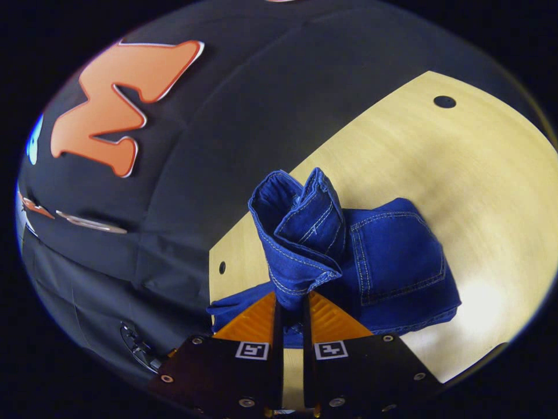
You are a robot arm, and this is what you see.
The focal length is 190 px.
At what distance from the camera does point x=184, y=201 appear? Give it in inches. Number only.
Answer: 18.9
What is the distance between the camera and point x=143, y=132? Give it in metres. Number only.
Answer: 0.262
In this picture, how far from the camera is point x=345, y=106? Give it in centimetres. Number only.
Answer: 34.7
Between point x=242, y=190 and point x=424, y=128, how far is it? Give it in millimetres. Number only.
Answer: 489
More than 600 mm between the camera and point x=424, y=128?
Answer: Nope
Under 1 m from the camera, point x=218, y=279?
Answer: Yep
